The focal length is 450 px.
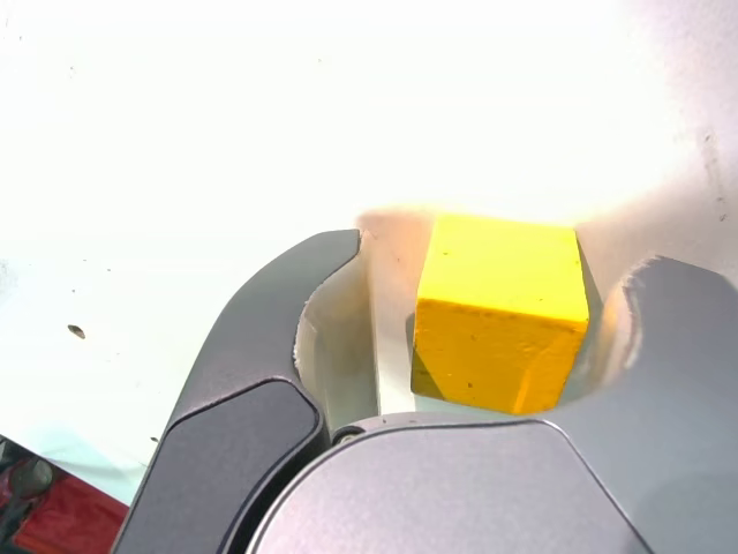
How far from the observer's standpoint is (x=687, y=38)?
9.7 centimetres

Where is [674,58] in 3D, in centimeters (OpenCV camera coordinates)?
(6.9, -4.9, 9.9)

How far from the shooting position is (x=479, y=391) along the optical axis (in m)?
0.117

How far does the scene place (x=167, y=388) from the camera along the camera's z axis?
250 millimetres

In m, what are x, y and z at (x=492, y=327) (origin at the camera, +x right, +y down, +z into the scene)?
(0.029, 0.011, 0.104)

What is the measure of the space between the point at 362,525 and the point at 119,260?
0.591 feet

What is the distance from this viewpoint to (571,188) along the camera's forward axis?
0.123 m

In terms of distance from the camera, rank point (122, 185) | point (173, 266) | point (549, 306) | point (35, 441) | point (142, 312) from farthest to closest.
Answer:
1. point (35, 441)
2. point (142, 312)
3. point (173, 266)
4. point (122, 185)
5. point (549, 306)

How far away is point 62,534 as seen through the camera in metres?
1.301

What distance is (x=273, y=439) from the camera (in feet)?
0.215

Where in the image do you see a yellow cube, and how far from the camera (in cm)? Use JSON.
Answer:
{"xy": [498, 309], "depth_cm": 10.1}

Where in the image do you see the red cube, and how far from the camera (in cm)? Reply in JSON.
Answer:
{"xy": [52, 518], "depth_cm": 129.7}

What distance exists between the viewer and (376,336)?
0.587ft

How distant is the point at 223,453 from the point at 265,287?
37mm

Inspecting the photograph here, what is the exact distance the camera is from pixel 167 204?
0.166m

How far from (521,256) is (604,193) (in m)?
0.031

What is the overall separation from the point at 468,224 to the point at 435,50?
0.047 m

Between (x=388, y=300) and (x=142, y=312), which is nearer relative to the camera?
(x=388, y=300)
